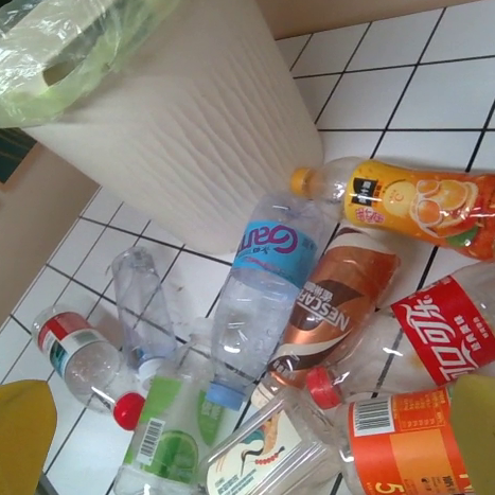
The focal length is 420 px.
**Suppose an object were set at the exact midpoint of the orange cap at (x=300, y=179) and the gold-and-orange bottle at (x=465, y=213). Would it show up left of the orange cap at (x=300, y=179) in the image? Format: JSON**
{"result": "no"}

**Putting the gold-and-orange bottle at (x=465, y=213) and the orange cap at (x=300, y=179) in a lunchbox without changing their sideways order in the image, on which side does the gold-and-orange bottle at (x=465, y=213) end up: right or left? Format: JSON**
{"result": "right"}

